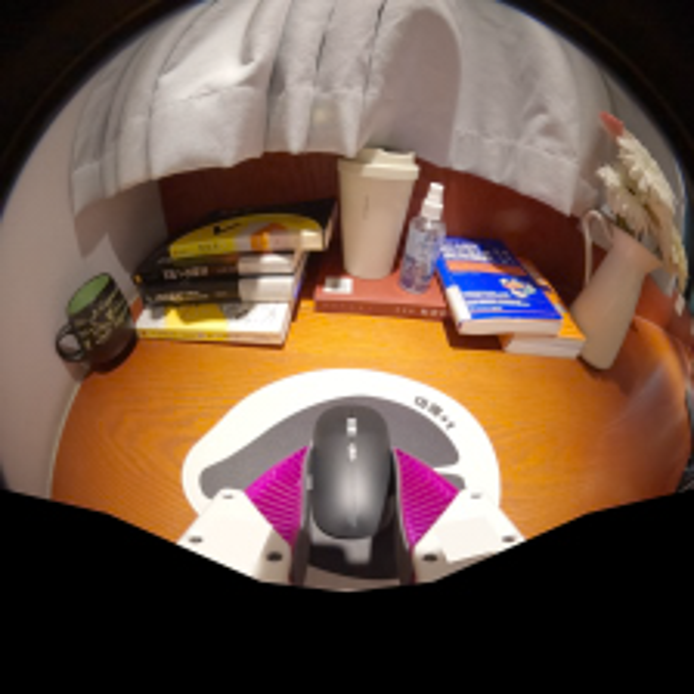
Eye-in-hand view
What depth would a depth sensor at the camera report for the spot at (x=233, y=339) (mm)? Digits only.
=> 276
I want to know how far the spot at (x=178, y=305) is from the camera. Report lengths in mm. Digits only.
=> 291
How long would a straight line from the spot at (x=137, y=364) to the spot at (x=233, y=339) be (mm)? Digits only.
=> 137
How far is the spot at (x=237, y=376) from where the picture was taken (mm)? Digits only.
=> 256
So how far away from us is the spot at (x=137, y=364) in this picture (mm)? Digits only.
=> 255
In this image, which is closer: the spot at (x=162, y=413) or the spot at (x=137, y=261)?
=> spot at (x=162, y=413)
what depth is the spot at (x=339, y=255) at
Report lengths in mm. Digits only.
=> 377
